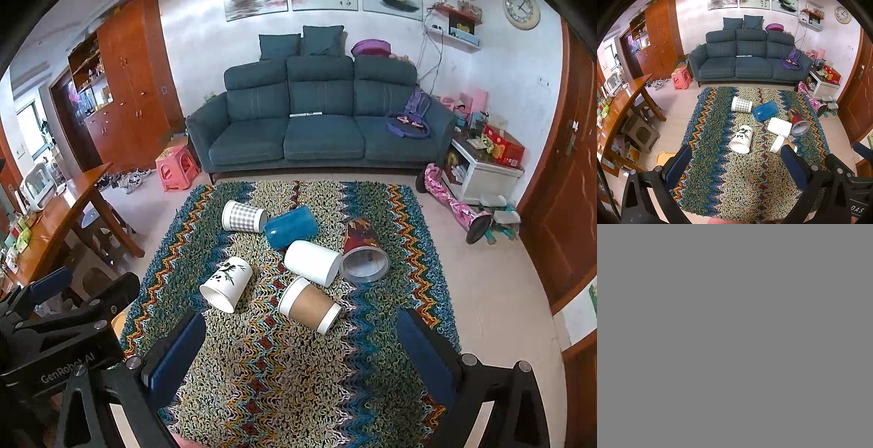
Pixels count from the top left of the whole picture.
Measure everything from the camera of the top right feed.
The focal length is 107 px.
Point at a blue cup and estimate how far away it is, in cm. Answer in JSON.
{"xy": [765, 110], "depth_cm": 42.1}
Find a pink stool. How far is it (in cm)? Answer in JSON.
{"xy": [681, 78], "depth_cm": 161.7}
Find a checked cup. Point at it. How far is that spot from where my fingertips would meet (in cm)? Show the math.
Where the fingertips would meet: pixel (735, 142), depth ≈ 13.1 cm
Checked cup: pixel (741, 104), depth ≈ 44.1 cm
Ahead = object depth - fingertip depth = 44.1 - 13.1 = 31.0 cm
Right of the fingertips ≈ 2.6 cm
Down from the fingertips ≈ -7.9 cm
Total distance = √(ahead² + right² + down²) = √(31.0² + 2.6² + (-7.9)²) = 32.1 cm
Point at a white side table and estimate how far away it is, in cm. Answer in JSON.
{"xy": [823, 82], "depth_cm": 116.6}
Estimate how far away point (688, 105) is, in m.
1.468
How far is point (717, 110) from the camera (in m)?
0.496
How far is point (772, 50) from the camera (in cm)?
159.4
